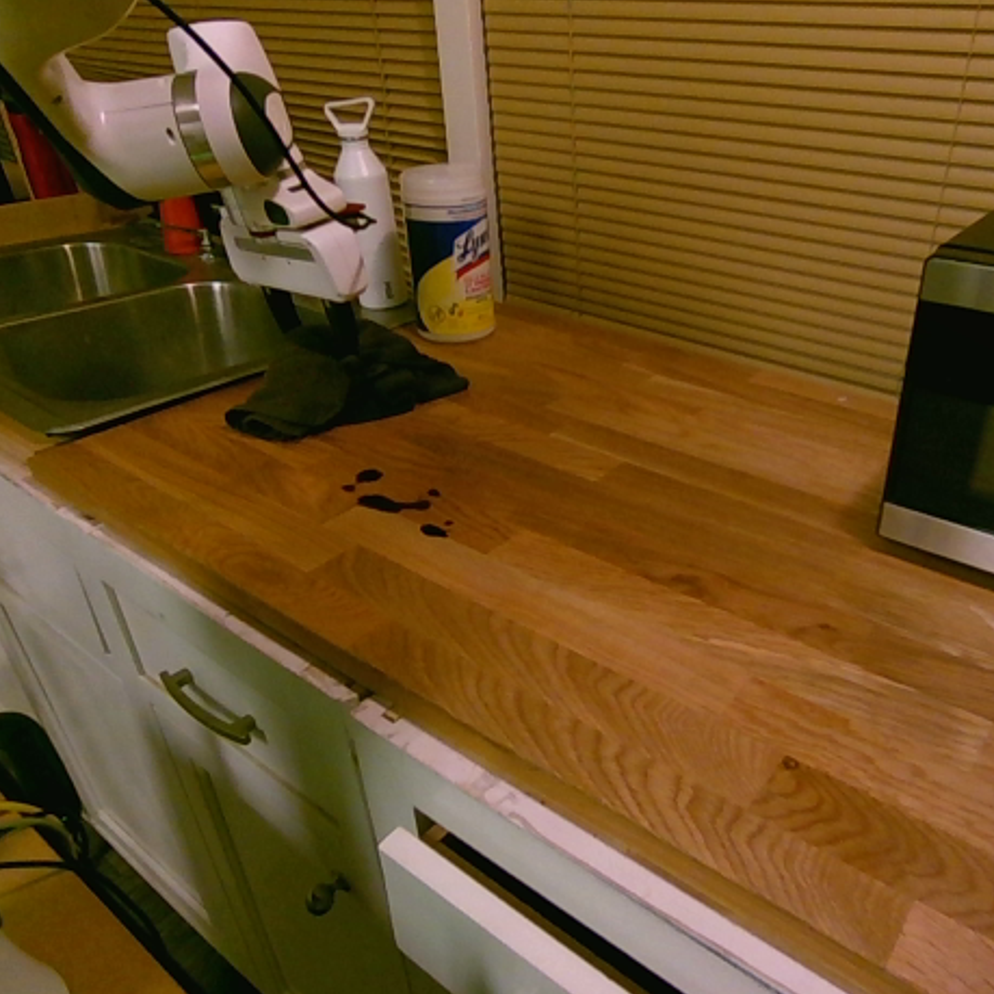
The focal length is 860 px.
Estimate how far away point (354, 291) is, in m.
0.857
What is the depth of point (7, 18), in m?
0.526
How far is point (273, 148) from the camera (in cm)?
73.8
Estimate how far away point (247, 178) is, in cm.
74.4
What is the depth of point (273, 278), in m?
0.908
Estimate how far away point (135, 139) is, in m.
0.700
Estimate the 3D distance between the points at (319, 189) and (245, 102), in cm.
12.7
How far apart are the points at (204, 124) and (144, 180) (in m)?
0.075
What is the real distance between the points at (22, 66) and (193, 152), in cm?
14.2
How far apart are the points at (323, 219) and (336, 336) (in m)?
0.128
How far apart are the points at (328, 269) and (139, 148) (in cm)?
18.1
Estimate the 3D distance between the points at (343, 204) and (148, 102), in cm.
18.3
